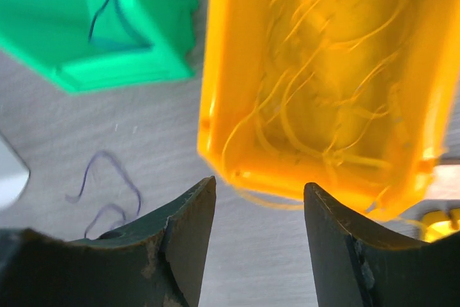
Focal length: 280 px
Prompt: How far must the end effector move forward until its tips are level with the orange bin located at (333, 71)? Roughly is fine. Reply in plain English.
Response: Close to 89 millimetres.

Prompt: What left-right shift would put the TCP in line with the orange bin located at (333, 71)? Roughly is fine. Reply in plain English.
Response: Maybe 52 millimetres to the right.

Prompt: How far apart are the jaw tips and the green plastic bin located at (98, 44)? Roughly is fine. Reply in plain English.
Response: The green plastic bin located at (98, 44) is 209 millimetres away.

